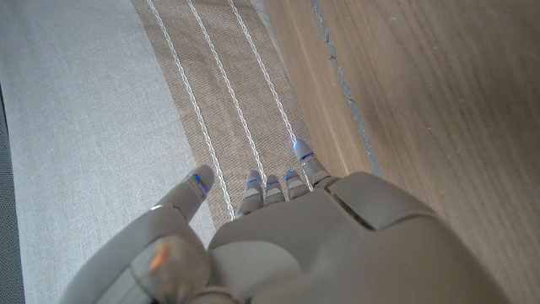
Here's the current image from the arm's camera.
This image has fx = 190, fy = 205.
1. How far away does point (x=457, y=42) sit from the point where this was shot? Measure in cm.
About 10.8 centimetres.
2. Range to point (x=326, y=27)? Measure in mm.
About 242 millimetres.
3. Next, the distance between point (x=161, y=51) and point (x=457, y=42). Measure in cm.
About 64.3 centimetres.
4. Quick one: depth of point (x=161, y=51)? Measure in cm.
About 55.0 centimetres.
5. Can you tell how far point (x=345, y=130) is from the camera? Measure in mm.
About 283 millimetres.
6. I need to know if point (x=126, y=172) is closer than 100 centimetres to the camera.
Yes.
